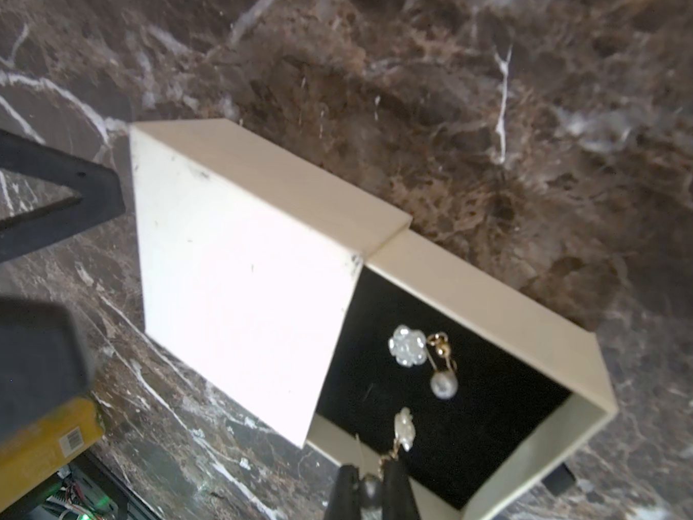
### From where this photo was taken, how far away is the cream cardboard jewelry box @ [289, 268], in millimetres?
It's 93 millimetres away.

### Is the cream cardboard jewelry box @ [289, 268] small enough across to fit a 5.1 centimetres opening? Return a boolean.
false

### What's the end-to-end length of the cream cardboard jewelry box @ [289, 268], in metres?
around 0.142 metres

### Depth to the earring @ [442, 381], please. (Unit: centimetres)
It's roughly 10.1 centimetres from the lens.

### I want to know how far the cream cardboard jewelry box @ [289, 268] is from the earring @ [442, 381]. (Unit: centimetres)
It comes to 5.3 centimetres.

